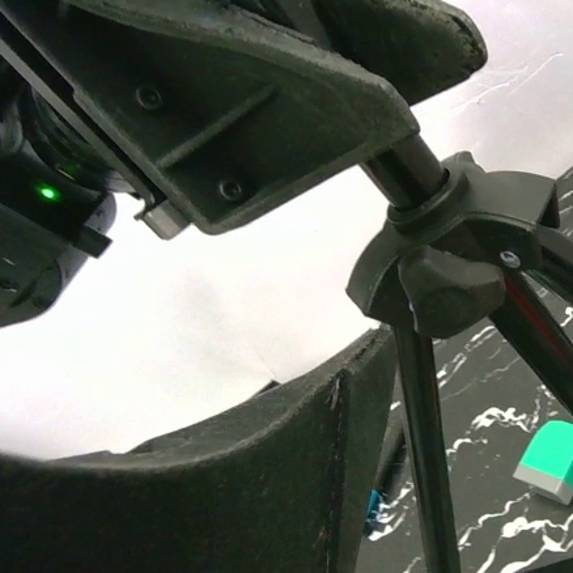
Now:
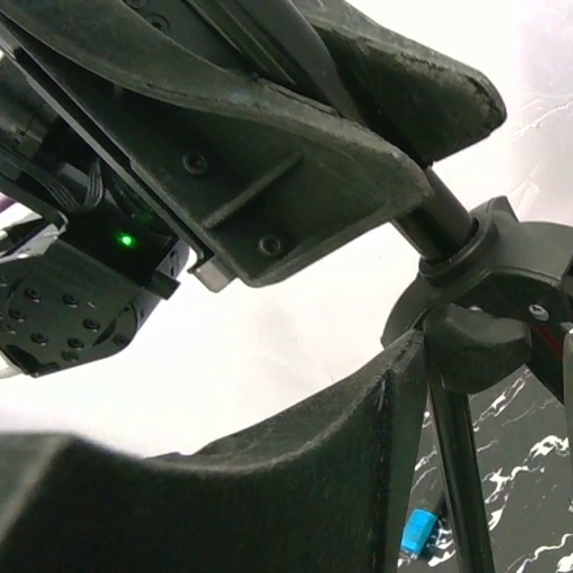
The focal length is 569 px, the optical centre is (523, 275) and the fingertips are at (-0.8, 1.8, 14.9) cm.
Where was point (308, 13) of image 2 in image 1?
out of view
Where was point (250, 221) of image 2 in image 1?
[207, 165]
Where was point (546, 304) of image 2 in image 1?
[517, 250]
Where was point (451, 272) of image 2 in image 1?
[422, 219]
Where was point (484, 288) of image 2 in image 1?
[458, 234]
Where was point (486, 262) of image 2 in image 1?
[459, 209]
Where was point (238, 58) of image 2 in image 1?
out of view
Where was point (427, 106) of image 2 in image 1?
[405, 46]
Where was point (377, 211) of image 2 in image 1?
[357, 147]
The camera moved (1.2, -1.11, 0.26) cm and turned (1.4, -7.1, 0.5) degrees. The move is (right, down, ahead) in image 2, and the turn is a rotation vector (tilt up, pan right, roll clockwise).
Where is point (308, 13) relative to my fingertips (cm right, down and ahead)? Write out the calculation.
Same point in image 1: out of view, so can't triangulate
Depth ~ 14.6 cm
Right of the camera = (x - centre x) * depth / focal length = (308 - 523) * 14.6 / 569 = -5.5 cm
Down from the camera = (y - centre y) * depth / focal length = (13 - 275) * 14.6 / 569 = -6.7 cm
Offset = (right, down, depth) - fingertips = (-5.5, -6.7, 14.6) - (-0.8, 1.8, 14.9) = (-4.7, -8.5, -0.3) cm
If I closed now, would that point be between the fingertips? no
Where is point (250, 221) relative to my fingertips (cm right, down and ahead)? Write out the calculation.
Same point in image 1: (207, 165)
Lens distortion: small
Without the rotation = (207, 165) rotated by (-1.4, 7.1, -0.5) degrees = (294, 188)
Shift in x = 294 - 250 = 44 px
Pixels from centre = 294 - 523 = -229 px
Depth = (focal length * move right - pixels from centre * move ahead) / shift = (569 * 1.2 - (-229) * 0.26) / 44 = (682.8 - (-59.54)) / 44 = 742.34 / 44 = 16.9 cm
Right of the camera = (x - centre x) * depth / focal length = (250 - 523) * 16.9 / 569 = -8.1 cm
Down from the camera = (y - centre y) * depth / focal length = (221 - 275) * 16.9 / 569 = -1.6 cm
Offset = (right, down, depth) - fingertips = (-8.1, -1.6, 16.9) - (-0.8, 1.8, 14.9) = (-7.3, -3.4, 2.0) cm
If I closed now, would that point be between the fingertips? no
